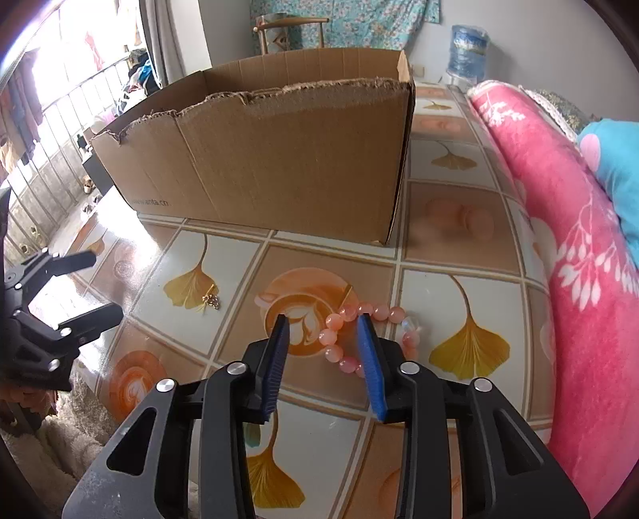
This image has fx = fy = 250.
is the surface at 443,139 nearer to camera compared to the surface at 140,293
Yes or no?
Answer:
no
Please tell me the depth of the surface at 307,251 as seen from the camera. Give it in cm. Number only.
Answer:
17.2
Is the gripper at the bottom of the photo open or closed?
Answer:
The gripper is open.
Let me know the depth of the surface at 360,197. Give it in cm. Number only.
Answer:
13.7
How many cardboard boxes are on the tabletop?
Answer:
There is one cardboard box.
distance camera the desk located at 458,256
Give it in cm. Number only.
Answer:
15.5
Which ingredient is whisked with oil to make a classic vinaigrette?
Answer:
Vinegar
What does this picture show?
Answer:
A black gripper reaches toward a pink beaded bracelet on a leaf-patterned tabletop, with an open cardboard box behind it and a pink floral bedspread to the right.
